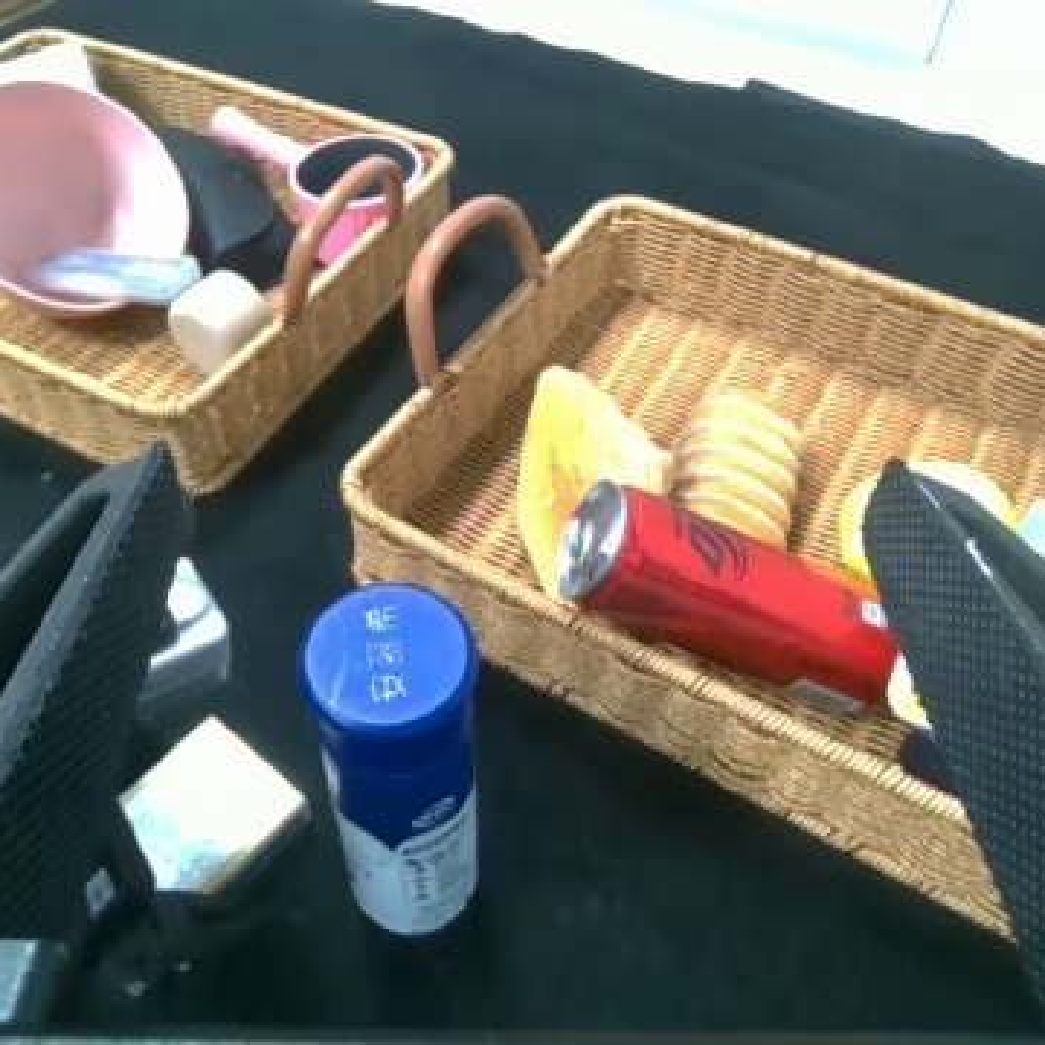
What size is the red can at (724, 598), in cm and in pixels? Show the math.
Physical span ≈ 14.9 cm
Edge pixels: (568, 530), (890, 670)
Span in pixels = √((890 − 568)² + (670 − 530)²) = 351 px
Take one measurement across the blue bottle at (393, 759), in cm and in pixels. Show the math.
Physical span ≈ 4.3 cm
Edge pixels: (326, 759), (471, 759)
Span in pixels = 471 − 326 = 145 px
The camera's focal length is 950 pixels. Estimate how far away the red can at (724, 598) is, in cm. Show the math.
Depth = focal length × physical span / span in pixels = 950 × 14.9 / 351 = 40.3 cm
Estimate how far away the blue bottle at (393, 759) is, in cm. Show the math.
Depth = focal length × physical span / span in pixels = 950 × 4.3 / 145 = 28.2 cm
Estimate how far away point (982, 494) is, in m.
0.44
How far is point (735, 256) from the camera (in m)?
0.57
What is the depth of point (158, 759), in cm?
42.4
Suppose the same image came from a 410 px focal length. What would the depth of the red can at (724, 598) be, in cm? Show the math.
Depth = focal length × physical span / span in pixels = 410 × 14.9 / 351 = 17.4 cm
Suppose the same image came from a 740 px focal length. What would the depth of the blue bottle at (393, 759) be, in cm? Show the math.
Depth = focal length × physical span / span in pixels = 740 × 4.3 / 145 = 21.9 cm
